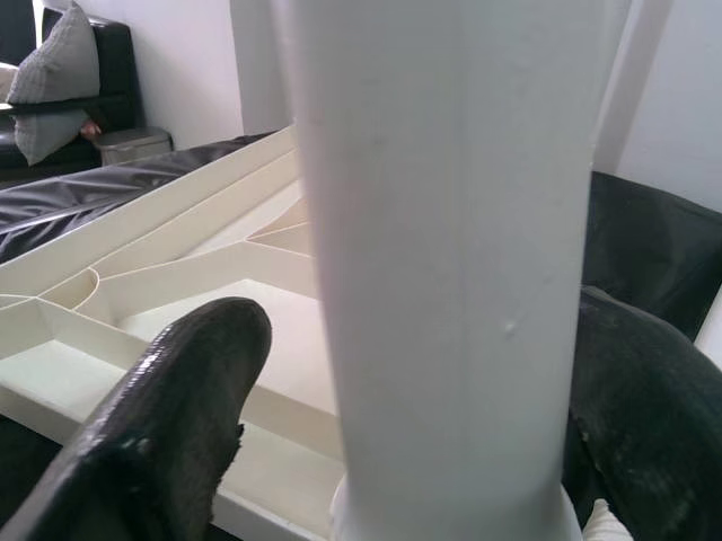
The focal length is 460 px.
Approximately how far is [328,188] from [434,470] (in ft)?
0.152

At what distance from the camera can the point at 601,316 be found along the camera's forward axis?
0.069 meters

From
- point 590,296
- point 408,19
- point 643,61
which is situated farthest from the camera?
point 643,61

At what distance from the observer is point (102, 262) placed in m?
0.321

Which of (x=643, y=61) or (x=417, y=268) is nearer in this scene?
(x=417, y=268)

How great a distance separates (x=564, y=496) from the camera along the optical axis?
7.9cm

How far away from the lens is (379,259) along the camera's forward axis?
0.204 ft

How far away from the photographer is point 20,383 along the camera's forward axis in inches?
9.08

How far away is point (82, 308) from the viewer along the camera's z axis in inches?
11.13

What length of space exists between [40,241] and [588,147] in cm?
46.1

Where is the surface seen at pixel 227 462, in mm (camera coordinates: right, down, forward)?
(-21, 32, 74)

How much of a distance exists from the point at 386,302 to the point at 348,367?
15 mm

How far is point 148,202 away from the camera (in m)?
0.369

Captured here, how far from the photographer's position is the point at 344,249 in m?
0.065

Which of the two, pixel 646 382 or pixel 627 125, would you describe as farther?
pixel 627 125

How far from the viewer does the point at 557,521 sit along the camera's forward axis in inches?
3.00

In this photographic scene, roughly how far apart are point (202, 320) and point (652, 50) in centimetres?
50.0

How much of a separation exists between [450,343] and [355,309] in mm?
15

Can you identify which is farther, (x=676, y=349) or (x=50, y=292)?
(x=50, y=292)

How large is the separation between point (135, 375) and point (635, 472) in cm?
7.4

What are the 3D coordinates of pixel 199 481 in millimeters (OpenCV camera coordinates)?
(-23, 31, 65)

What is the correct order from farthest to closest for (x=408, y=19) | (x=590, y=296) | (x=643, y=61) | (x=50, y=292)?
(x=643, y=61) → (x=50, y=292) → (x=590, y=296) → (x=408, y=19)

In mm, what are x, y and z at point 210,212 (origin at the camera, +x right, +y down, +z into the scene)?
(-132, -49, 407)
